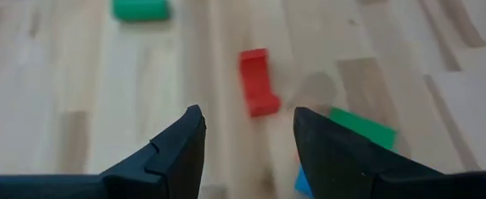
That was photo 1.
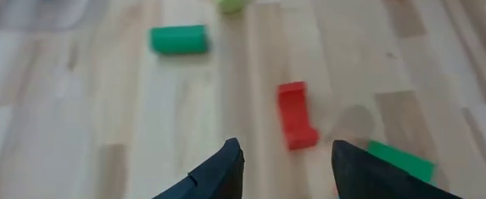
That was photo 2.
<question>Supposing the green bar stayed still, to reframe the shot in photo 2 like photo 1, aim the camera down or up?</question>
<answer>Down</answer>
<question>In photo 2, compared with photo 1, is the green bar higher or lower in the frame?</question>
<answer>Lower</answer>
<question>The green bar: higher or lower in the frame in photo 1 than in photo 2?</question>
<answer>Higher</answer>
